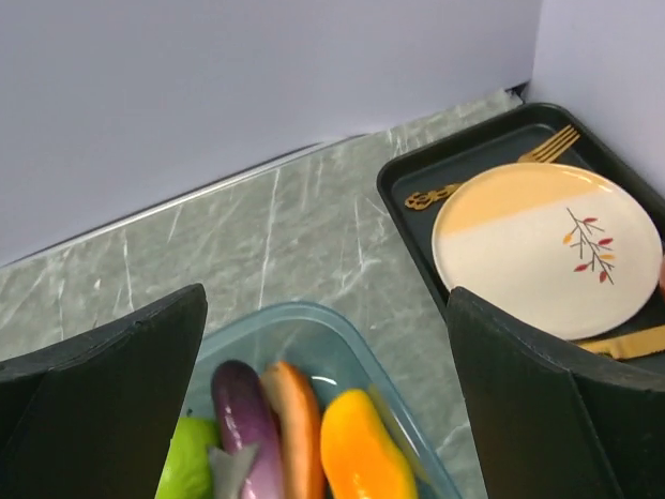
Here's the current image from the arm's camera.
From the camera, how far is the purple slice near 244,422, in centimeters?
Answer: Approx. 34.0 centimeters
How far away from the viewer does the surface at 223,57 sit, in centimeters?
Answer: Approx. 47.4 centimeters
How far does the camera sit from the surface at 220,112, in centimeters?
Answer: Approx. 53.3 centimeters
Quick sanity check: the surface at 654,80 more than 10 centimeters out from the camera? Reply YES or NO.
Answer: YES
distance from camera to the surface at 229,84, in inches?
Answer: Approx. 19.8 inches
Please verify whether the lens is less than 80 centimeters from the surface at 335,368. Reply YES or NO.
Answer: YES
